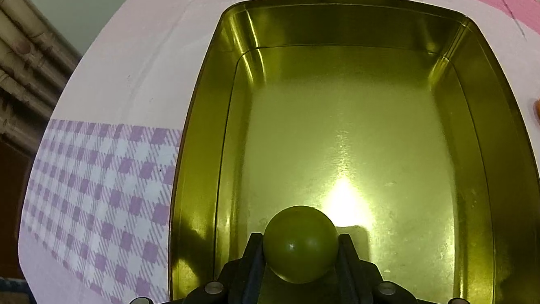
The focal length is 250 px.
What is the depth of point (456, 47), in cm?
14.5
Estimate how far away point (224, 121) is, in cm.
14.9
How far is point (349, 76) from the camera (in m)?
0.16
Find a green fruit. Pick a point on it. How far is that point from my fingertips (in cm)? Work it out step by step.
Where the fingertips would meet: pixel (298, 240), depth ≈ 13.1 cm
Green fruit: pixel (300, 238), depth ≈ 10.4 cm
Ahead = object depth - fingertip depth = 10.4 - 13.1 = -2.7 cm
Right of the fingertips ≈ 0.1 cm
Down from the fingertips ≈ -0.8 cm
Distance = √(ahead² + right² + down²) = √((-2.7)² + 0.1² + (-0.8)²) = 2.8 cm
